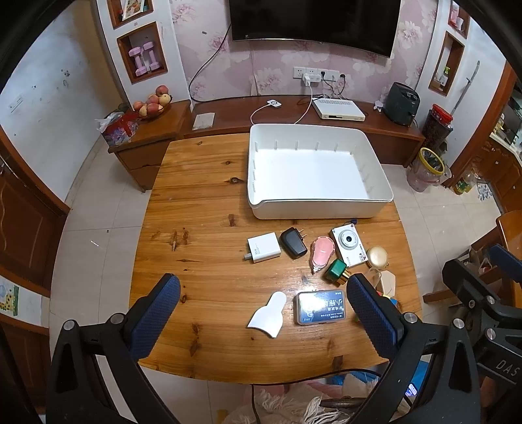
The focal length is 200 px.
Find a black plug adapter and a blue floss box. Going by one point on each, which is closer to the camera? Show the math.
Black plug adapter: at (290, 237), depth ≈ 38.1 cm
Blue floss box: at (323, 305), depth ≈ 30.8 cm
Comparison: 30.8 < 38.1
Answer: blue floss box
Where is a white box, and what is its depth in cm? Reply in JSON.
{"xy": [305, 171], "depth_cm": 49.4}
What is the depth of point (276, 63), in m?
1.007
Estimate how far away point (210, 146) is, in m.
0.551
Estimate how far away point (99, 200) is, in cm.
129.2
